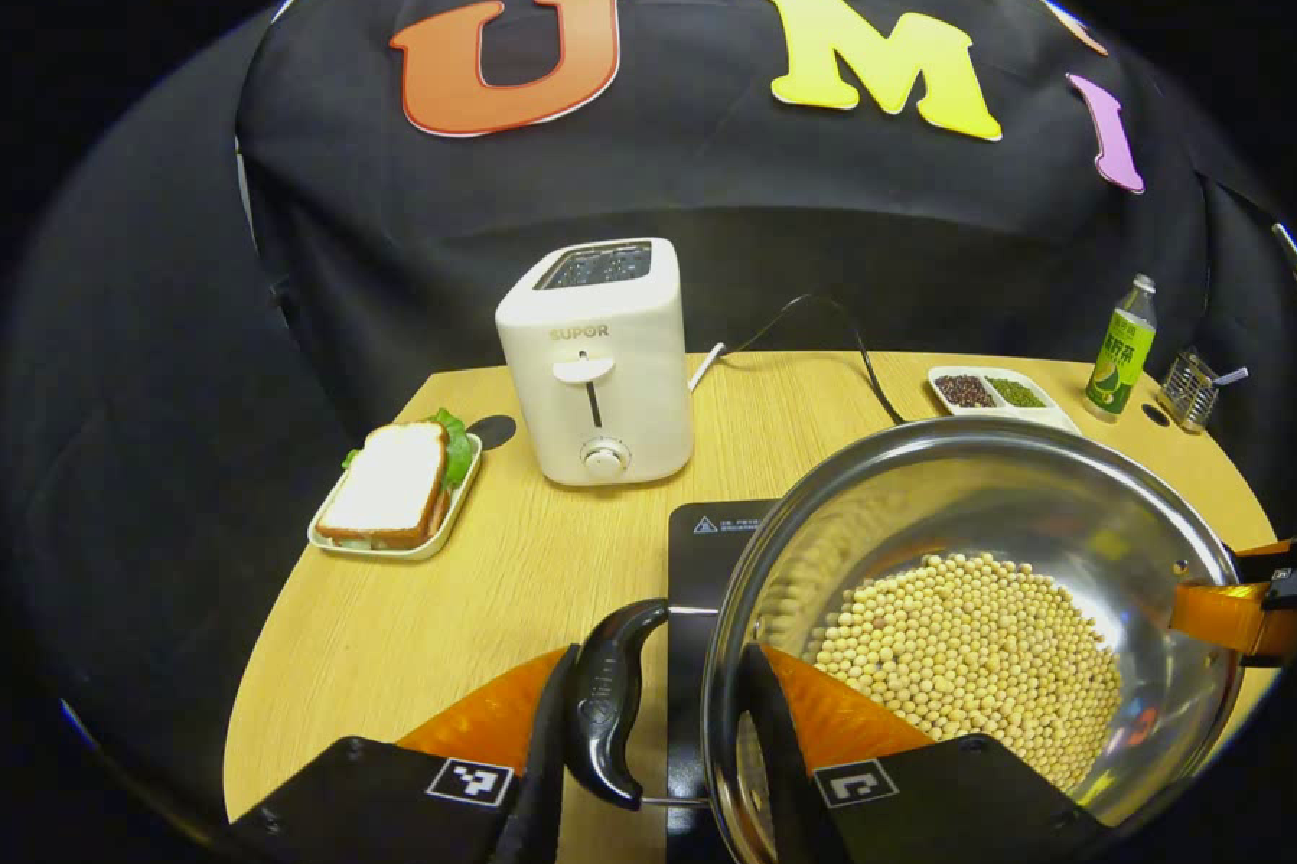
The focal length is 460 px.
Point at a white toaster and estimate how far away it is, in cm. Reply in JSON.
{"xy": [587, 316], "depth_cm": 24.1}
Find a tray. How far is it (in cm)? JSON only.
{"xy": [318, 540], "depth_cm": 26.0}
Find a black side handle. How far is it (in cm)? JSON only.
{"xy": [606, 669], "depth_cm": 12.0}
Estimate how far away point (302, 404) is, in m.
0.467
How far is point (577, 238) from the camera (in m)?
0.443
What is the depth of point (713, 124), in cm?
36.4
